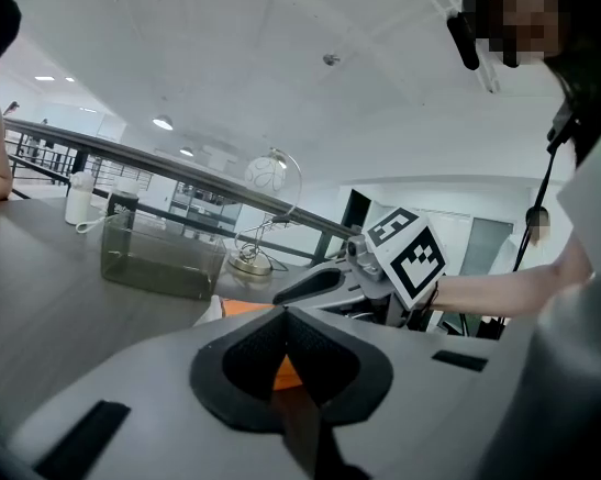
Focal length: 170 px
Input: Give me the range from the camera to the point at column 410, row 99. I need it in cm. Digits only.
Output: 195.8
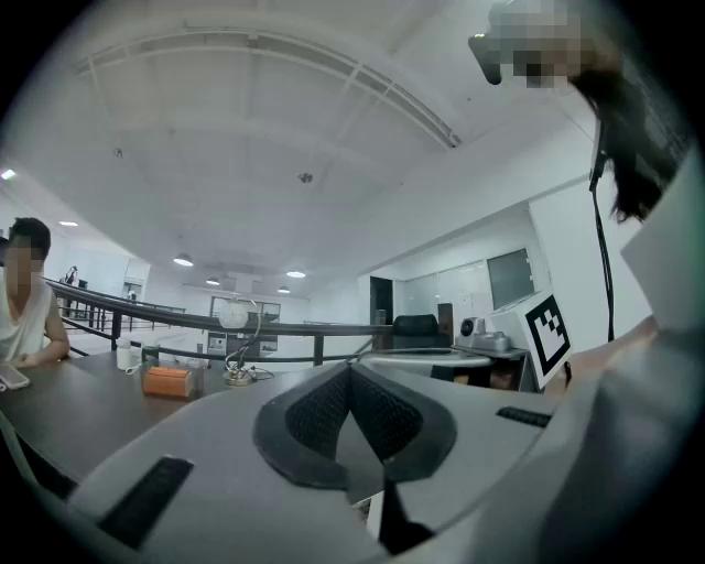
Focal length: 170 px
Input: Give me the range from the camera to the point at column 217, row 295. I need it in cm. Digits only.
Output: 536.0
